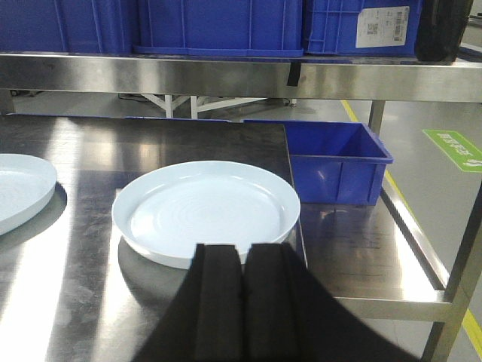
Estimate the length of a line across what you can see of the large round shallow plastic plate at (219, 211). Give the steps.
Physical size ≈ 17.5 cm
Edge pixels: (113, 223), (299, 203)
Size in pixels = √((299 - 113)² + (223 - 203)²) = 187 px
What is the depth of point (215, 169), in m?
0.453
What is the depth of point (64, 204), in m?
0.406
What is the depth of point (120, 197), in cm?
37.9
